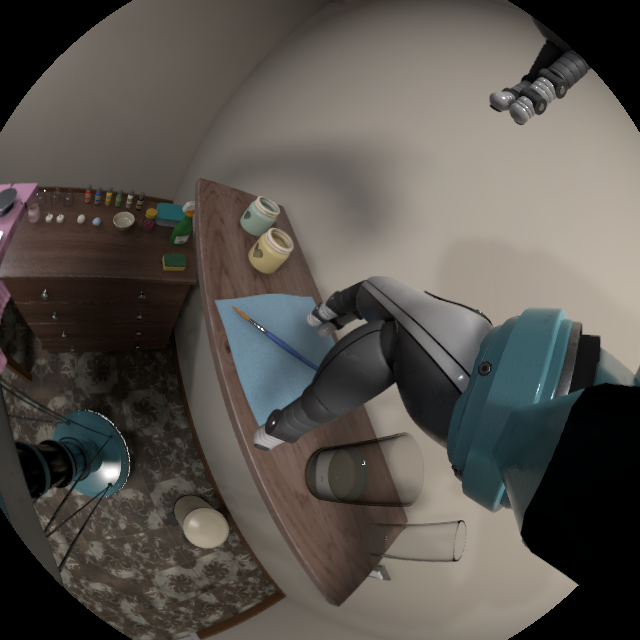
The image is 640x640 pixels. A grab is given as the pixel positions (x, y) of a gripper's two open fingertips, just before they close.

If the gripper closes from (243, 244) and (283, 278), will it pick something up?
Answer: No

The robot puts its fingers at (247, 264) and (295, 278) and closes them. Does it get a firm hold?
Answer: No

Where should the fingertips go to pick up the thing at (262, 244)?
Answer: [[253, 235], [288, 265]]

